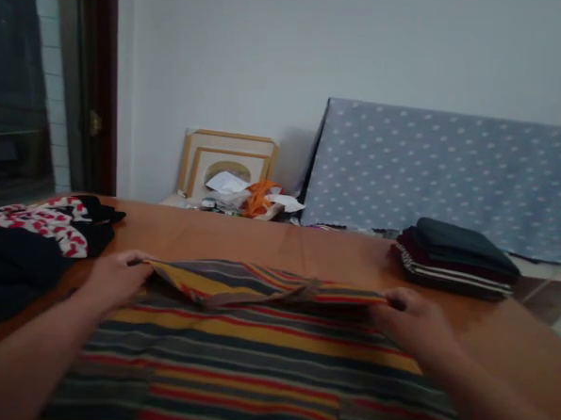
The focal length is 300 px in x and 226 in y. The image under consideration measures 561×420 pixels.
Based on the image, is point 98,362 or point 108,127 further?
point 108,127

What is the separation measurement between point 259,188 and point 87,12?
1.123m

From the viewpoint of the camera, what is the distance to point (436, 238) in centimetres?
66.8

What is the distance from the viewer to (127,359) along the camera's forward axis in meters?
0.361

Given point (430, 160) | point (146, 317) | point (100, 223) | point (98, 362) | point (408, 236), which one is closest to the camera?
point (98, 362)

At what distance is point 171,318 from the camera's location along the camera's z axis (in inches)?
17.26

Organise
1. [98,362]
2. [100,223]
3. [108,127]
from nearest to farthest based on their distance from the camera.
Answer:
[98,362] < [100,223] < [108,127]

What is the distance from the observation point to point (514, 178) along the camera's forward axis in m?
1.459

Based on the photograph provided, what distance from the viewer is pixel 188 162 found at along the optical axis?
1.566 m

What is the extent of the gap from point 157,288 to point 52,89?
1.311 m

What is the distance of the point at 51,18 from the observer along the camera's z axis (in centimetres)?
100.3

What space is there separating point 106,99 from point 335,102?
0.956m

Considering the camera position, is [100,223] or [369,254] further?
[369,254]

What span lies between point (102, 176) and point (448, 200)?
1.603 m

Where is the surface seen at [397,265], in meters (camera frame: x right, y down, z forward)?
(0.280, 0.179, 0.791)

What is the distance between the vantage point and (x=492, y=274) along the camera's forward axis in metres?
0.675

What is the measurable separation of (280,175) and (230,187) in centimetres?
47.9

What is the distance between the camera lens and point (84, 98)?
3.620 feet

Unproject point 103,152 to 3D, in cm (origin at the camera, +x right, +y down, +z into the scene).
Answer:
(-79.6, -34.8, 124.8)

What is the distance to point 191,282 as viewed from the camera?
1.456 feet

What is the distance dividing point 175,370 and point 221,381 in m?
0.057

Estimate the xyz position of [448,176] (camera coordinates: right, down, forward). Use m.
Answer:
(0.722, -0.202, 1.420)

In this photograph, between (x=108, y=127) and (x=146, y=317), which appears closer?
(x=146, y=317)
